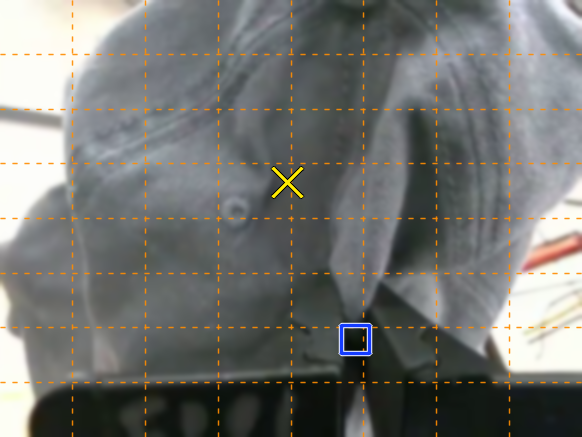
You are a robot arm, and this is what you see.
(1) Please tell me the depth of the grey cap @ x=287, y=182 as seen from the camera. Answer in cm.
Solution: 10.5 cm
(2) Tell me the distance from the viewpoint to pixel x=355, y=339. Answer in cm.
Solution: 8.7 cm
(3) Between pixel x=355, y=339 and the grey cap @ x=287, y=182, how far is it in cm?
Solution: 4.4 cm
